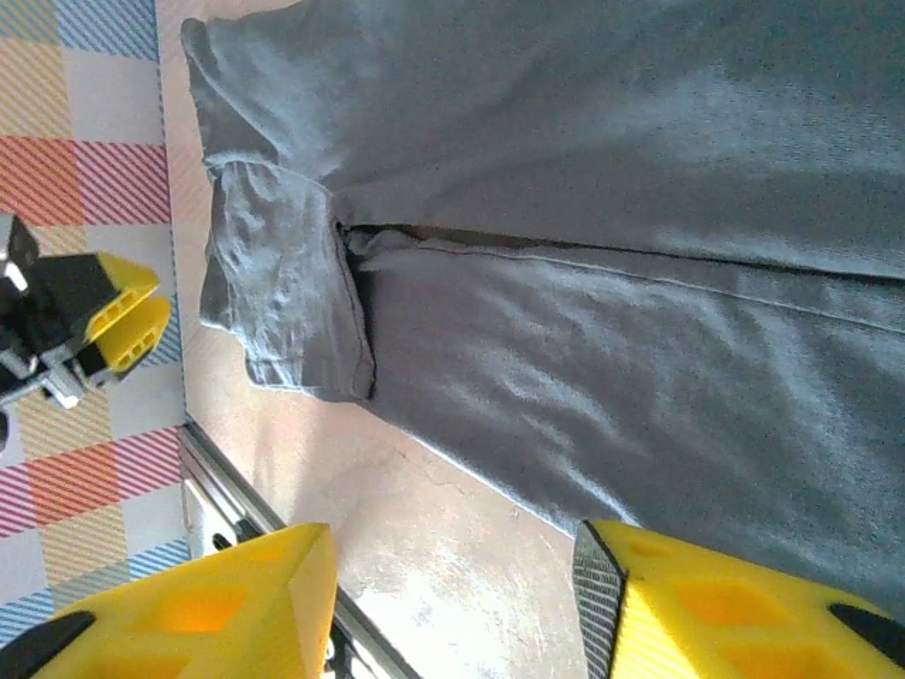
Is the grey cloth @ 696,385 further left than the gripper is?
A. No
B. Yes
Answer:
A
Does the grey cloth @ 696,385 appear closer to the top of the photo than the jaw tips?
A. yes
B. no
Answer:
A
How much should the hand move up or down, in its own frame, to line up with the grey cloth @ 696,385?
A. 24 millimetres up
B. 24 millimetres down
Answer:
B
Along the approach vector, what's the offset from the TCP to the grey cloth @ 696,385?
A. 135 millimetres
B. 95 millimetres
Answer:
B
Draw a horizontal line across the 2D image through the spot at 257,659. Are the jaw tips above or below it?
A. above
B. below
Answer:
A
